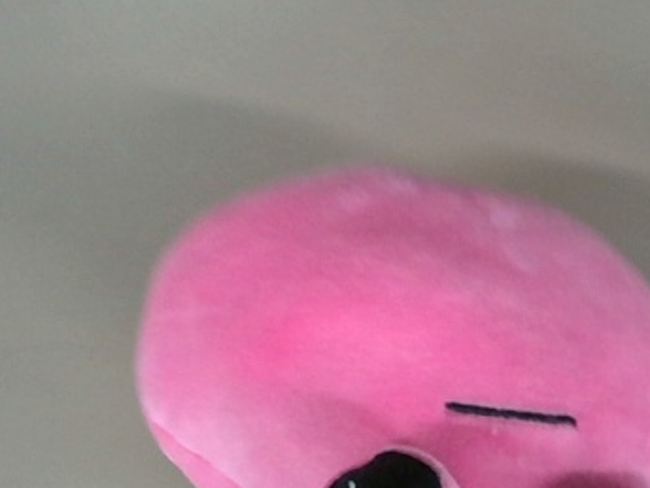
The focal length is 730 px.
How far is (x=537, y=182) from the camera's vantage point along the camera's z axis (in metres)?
0.411

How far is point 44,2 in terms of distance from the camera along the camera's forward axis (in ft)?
1.402

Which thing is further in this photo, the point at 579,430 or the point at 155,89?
the point at 155,89

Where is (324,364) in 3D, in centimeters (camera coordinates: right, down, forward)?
(0.0, 3.0, 18.5)

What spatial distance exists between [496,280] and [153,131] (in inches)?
11.46

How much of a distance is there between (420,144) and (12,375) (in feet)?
1.014

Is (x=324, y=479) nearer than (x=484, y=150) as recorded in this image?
Yes

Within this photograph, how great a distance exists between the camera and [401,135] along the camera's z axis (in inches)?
16.37

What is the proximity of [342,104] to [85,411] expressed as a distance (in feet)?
0.886

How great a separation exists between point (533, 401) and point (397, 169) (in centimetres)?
26.5

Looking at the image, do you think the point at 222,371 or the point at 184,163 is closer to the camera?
the point at 222,371

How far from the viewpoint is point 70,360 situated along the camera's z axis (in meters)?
0.497

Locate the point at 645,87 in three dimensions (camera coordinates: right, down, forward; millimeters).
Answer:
(172, -85, 385)

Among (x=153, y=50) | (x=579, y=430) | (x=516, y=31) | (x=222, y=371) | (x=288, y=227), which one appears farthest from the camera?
(x=153, y=50)

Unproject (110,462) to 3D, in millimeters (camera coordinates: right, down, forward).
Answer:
(-148, 152, 519)

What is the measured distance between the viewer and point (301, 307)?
19.8 cm

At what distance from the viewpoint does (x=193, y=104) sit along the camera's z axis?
0.431 metres

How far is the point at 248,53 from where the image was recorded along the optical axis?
417 millimetres

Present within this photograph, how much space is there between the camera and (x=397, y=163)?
1.382ft

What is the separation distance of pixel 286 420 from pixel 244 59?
278mm

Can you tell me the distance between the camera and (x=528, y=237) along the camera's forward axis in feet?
0.718

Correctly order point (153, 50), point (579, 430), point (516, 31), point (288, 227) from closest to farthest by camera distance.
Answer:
point (579, 430) → point (288, 227) → point (516, 31) → point (153, 50)

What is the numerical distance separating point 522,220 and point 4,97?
1.083ft
